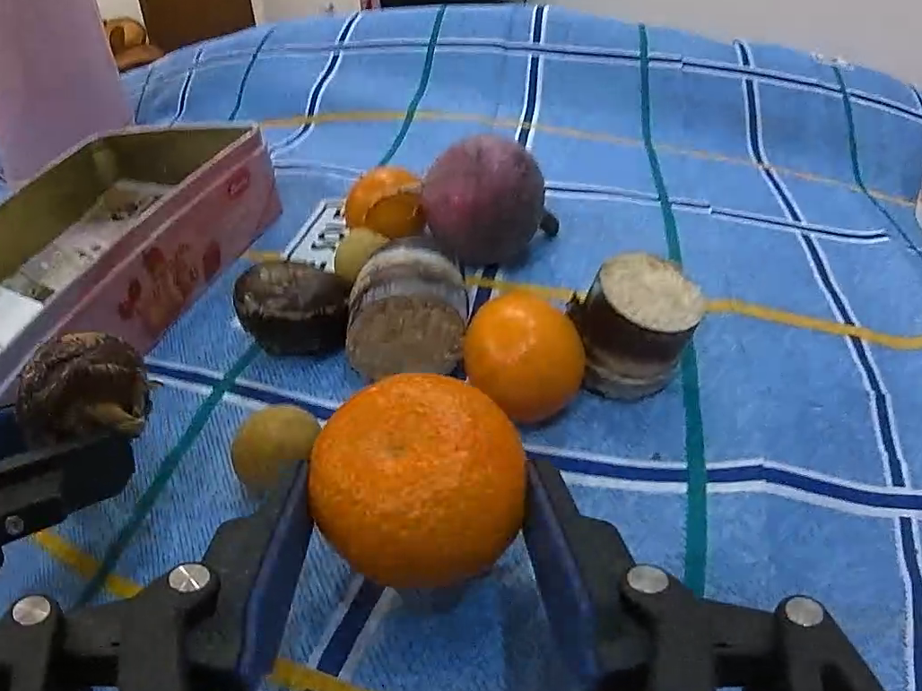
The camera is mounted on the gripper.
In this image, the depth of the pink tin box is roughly 269 millimeters.
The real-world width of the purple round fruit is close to 47 millimeters.
